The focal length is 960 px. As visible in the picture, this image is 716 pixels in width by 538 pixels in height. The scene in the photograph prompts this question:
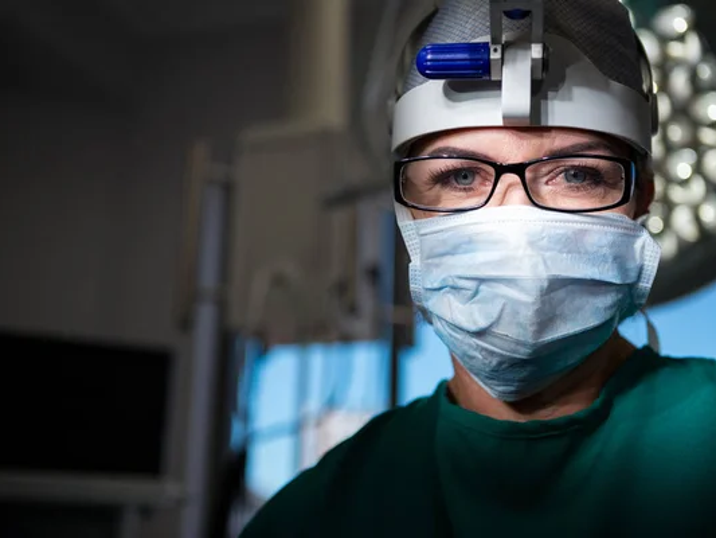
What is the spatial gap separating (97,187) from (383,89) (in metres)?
3.51

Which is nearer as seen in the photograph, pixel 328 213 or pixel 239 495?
pixel 239 495

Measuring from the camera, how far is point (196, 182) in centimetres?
247

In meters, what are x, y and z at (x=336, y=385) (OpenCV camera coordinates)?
(-0.06, 0.30, 2.47)

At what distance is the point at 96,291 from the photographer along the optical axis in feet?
14.3

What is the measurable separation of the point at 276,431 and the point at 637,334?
2168 mm

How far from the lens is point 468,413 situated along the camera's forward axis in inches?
36.7

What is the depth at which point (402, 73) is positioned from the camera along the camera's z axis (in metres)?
0.97

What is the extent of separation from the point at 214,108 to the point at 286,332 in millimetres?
2288

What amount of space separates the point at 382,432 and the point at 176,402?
3.07 metres

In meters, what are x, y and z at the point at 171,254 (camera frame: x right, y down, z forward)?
(-0.82, -0.06, 4.23)

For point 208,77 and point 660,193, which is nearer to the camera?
point 660,193

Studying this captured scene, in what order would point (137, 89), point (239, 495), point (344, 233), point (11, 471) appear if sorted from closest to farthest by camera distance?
point (239, 495), point (344, 233), point (11, 471), point (137, 89)

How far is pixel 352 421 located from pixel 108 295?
5.24 ft

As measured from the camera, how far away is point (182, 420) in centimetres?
394

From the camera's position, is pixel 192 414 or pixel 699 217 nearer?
pixel 699 217

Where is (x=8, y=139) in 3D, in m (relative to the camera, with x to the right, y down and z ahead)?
(-1.57, -0.58, 4.31)

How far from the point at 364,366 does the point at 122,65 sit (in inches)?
77.3

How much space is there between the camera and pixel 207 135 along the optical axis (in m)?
4.26

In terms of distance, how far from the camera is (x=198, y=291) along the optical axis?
8.18 feet

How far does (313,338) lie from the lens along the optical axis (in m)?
2.24

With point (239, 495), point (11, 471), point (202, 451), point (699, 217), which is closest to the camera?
point (699, 217)

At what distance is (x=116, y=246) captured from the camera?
173 inches
